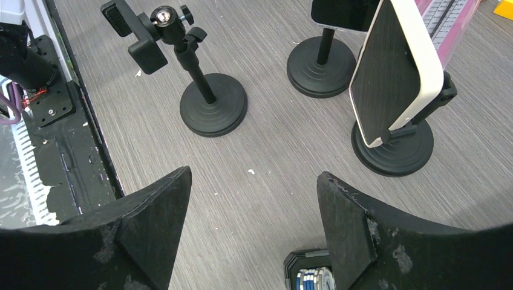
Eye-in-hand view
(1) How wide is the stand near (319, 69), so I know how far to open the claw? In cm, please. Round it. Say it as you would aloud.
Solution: Eleven centimetres.
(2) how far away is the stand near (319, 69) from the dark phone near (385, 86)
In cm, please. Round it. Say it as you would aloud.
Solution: Twenty-three centimetres.
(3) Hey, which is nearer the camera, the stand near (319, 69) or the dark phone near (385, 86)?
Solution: The dark phone.
